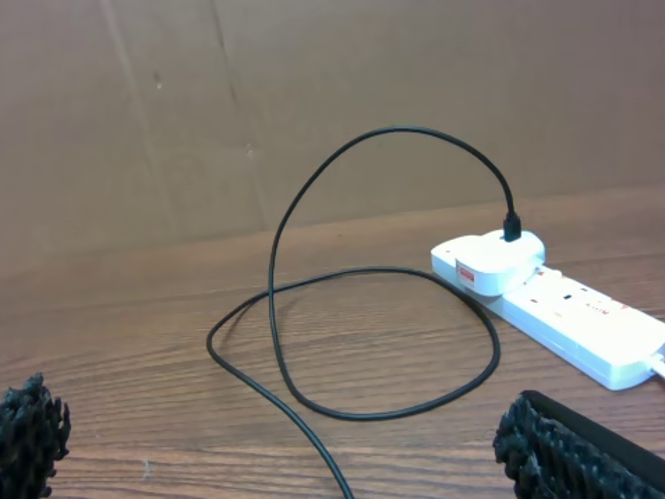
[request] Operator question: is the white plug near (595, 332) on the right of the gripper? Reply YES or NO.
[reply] YES.
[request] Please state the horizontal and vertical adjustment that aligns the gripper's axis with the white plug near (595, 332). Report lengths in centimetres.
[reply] 21.1 cm to the right, 11.4 cm down.
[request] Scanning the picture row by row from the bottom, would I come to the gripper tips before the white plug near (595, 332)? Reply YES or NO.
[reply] YES.
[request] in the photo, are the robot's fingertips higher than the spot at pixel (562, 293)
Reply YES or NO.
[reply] NO.
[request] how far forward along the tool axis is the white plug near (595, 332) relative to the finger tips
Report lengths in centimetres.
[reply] 19.1 cm.
